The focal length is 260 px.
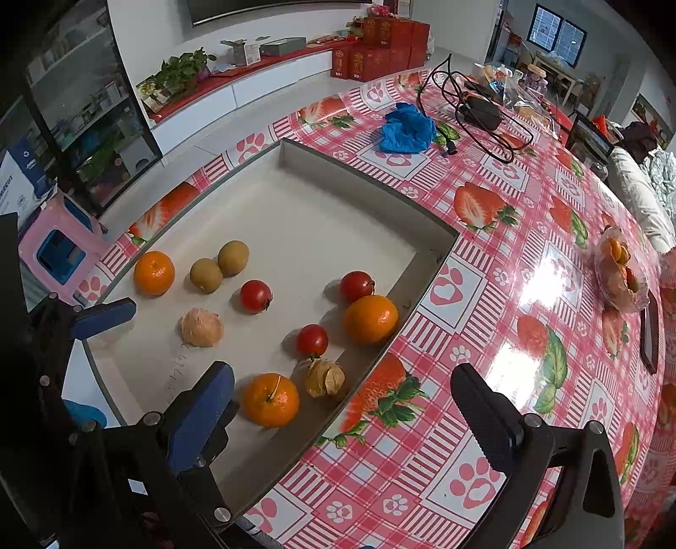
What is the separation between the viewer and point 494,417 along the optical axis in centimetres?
6.2

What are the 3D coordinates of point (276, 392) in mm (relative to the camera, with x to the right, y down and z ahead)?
(-38, 61, 141)

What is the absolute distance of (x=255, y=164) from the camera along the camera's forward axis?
0.777ft

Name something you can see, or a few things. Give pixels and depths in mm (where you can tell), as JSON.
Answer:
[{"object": "black cable", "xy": [482, 114]}, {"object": "shallow grey rectangular tray", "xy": [427, 270]}, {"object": "crumpled blue cloth", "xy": [406, 129], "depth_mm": 304}, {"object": "table", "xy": [486, 295], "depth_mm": 208}]

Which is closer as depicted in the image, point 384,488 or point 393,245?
point 384,488

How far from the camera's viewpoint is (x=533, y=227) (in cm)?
25.0

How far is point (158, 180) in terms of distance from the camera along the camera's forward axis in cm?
103.7

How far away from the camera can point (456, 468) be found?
0.483 feet

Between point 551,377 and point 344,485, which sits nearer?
point 344,485

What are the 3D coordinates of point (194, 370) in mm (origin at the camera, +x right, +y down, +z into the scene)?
(-112, 63, 170)

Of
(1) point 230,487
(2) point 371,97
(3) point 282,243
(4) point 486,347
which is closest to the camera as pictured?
(1) point 230,487

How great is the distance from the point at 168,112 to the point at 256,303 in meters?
1.44

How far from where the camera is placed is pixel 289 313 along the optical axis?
19.5cm

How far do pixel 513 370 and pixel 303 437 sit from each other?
0.18 metres

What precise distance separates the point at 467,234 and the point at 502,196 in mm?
102

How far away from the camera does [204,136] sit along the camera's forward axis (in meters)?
1.18

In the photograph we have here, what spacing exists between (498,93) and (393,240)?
0.87m

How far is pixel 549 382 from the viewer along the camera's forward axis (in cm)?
17.2
